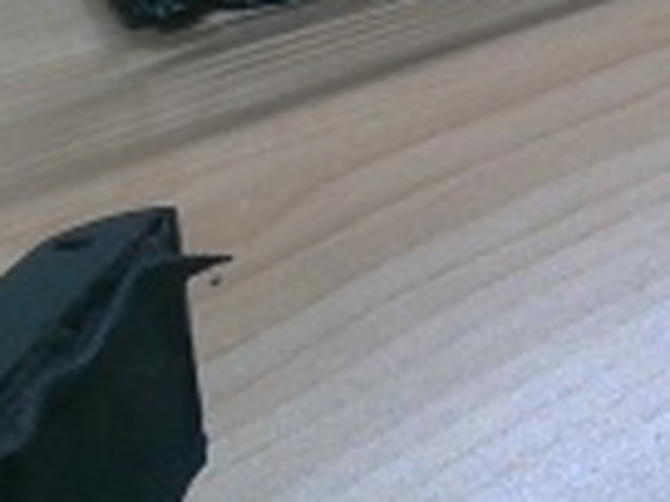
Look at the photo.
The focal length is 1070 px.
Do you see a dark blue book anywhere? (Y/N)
N
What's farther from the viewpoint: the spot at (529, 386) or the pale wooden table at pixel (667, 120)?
In this photo, of the spot at (529, 386) and the pale wooden table at pixel (667, 120), the more distant one is the pale wooden table at pixel (667, 120).
